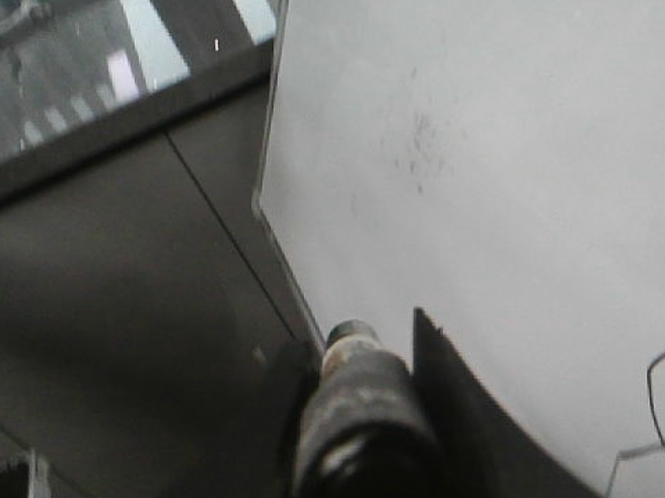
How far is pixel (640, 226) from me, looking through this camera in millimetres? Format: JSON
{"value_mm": 285}
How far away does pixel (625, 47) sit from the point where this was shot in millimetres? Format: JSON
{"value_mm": 283}
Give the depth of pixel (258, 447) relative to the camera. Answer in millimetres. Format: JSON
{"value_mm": 82}
